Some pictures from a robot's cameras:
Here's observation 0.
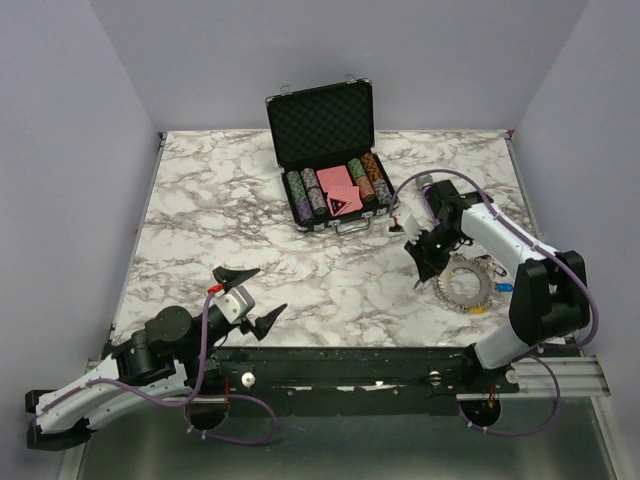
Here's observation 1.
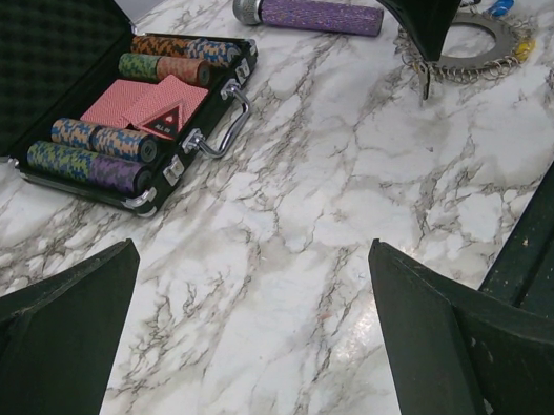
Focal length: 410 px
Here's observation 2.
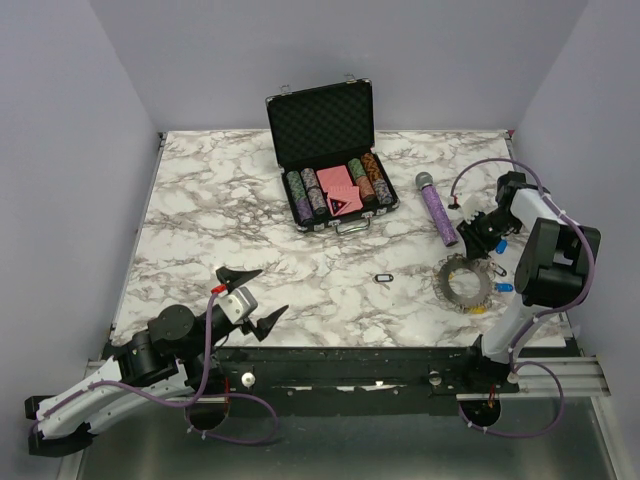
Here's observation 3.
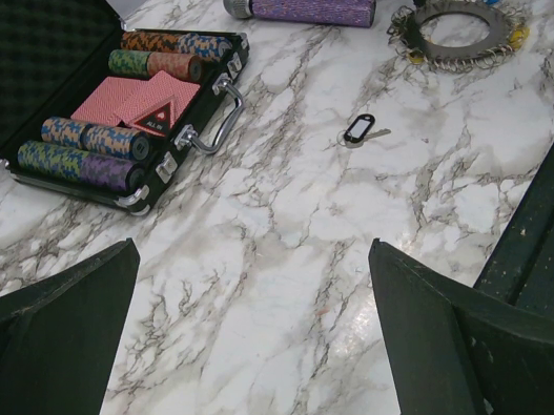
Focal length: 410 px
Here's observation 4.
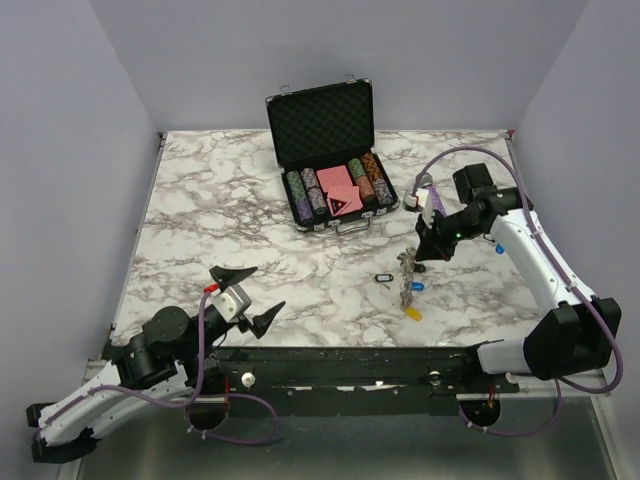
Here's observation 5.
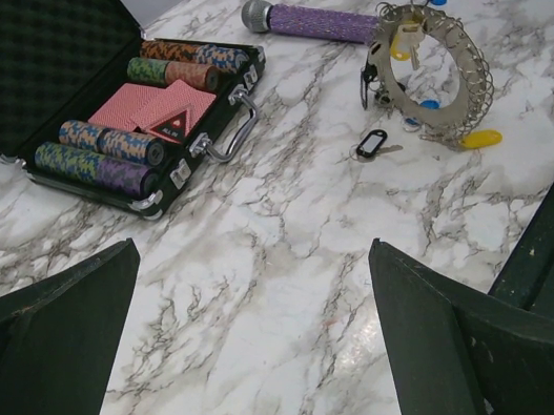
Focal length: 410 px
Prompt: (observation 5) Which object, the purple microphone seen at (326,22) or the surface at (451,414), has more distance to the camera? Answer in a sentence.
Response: The purple microphone seen at (326,22) is the more distant one.

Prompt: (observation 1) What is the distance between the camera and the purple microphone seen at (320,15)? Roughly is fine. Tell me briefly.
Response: Roughly 0.60 m.

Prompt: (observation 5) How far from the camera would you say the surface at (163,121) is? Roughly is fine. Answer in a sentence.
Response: I'd estimate 0.52 m.

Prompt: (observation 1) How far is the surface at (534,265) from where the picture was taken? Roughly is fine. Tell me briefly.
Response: Roughly 0.36 m from the viewpoint.

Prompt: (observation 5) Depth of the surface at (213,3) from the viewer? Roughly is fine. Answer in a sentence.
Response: It's about 0.77 m away.

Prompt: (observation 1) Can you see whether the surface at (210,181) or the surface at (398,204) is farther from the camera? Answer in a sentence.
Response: The surface at (210,181) is farther.

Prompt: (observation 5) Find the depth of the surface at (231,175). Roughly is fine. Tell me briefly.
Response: Roughly 0.48 m.

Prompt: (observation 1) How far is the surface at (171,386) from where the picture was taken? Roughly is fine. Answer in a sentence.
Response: It's about 0.35 m away.

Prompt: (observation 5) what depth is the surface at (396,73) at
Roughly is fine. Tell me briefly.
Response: Estimated at 0.55 m.

